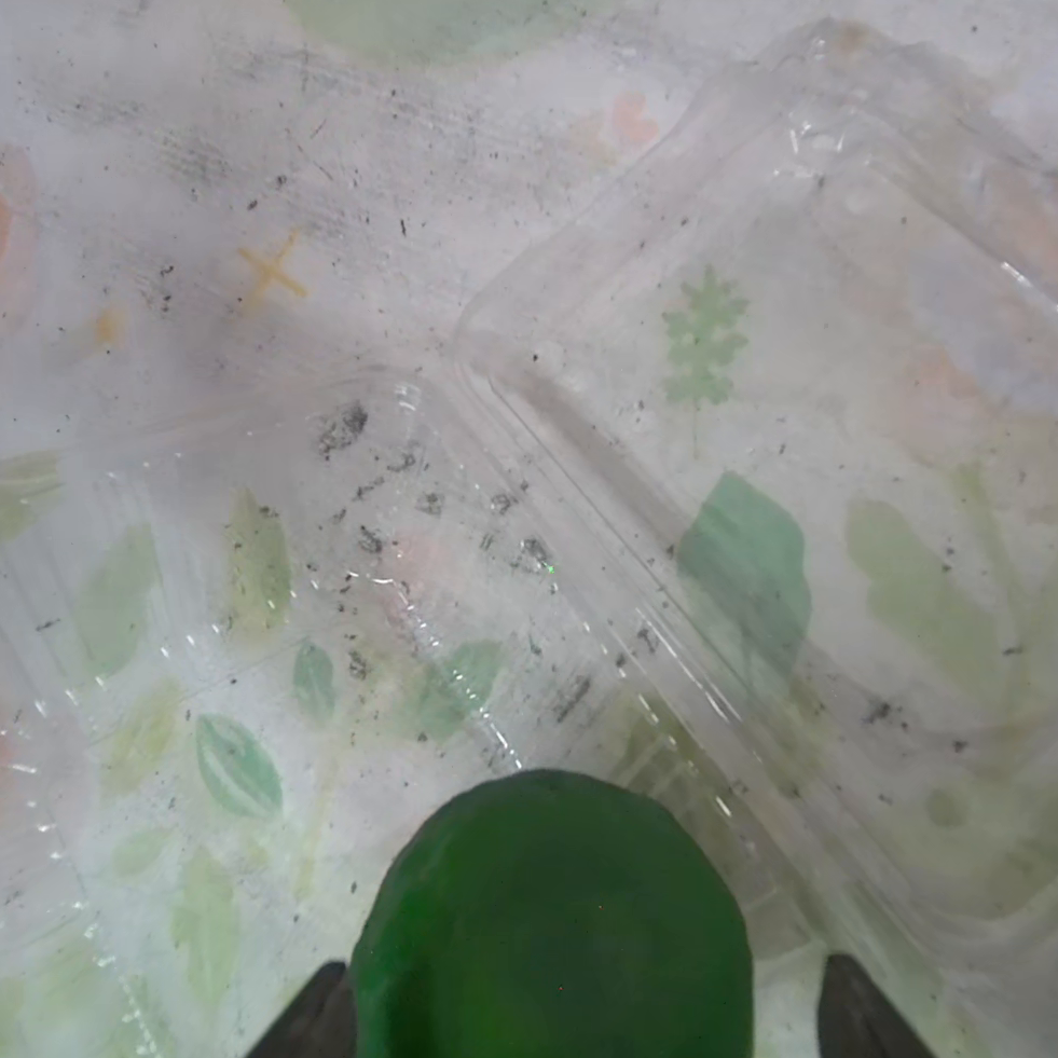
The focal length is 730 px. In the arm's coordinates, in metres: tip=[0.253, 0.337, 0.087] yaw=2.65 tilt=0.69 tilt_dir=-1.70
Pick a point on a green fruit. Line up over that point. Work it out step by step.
Green fruit: at (552, 955)
Going straight down, the gripper lands at: (616, 950)
Offset right in the picture ≈ -0.008 m
Offset up in the picture ≈ -0.001 m
Picture right, in the arm's axes = (cos(yaw), sin(yaw)) = (cos(2.65), sin(2.65)) = (-0.882, 0.472)
Picture up, in the arm's axes = (-sin(yaw), cos(yaw)) = (-0.472, -0.882)
Move = offset right · picture right + offset up · picture up = -0.008 · (-0.882, 0.472) + (-0.001) · (-0.472, -0.882) = (0.008, -0.003) m
New position = tip + move = (0.253, 0.337) + (0.008, -0.003) = (0.261, 0.334) m
Length of the move = √(0.008² + (-0.003)²) = 0.009 m
Lined up before moving (within 0.02 m)? 0.009 < 0.02, so yes
